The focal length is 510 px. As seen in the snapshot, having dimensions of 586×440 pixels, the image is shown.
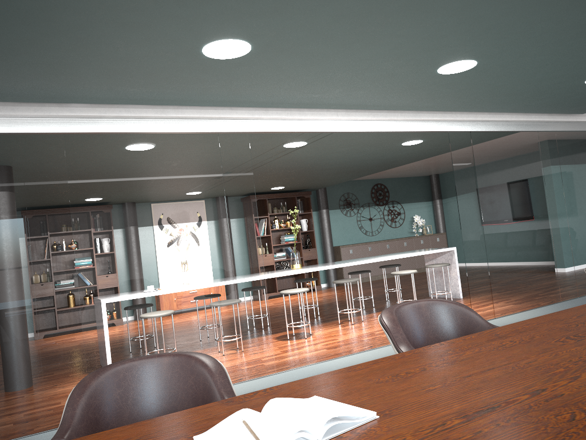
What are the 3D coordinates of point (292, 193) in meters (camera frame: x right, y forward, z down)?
(-0.01, 9.96, -0.52)

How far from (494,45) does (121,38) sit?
2.08 metres

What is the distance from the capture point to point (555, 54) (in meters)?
3.28

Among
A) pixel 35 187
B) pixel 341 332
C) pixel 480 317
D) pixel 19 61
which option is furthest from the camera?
pixel 341 332

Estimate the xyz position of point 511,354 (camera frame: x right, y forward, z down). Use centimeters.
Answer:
(52, 121, 32)

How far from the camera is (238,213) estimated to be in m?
3.69

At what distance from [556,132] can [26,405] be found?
5437 mm

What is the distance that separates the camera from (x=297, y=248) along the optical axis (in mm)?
10100

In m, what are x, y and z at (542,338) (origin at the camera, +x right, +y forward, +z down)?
(0.66, 1.34, 0.31)

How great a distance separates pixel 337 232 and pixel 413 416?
10114 mm

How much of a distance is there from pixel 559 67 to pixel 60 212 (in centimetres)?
351

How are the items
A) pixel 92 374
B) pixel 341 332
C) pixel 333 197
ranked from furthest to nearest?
pixel 333 197 → pixel 341 332 → pixel 92 374

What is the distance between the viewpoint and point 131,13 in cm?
207

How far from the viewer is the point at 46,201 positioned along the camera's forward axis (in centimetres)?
311

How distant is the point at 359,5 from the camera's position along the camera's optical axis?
2.24 metres

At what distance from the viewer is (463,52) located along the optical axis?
303 cm

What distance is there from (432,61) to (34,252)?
8.82 ft

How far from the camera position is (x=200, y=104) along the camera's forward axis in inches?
136

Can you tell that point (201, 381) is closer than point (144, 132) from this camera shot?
Yes

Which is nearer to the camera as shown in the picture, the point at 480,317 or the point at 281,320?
the point at 480,317

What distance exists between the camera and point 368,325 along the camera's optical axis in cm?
571

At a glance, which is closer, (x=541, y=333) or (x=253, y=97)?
(x=541, y=333)

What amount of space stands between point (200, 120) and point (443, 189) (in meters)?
9.58
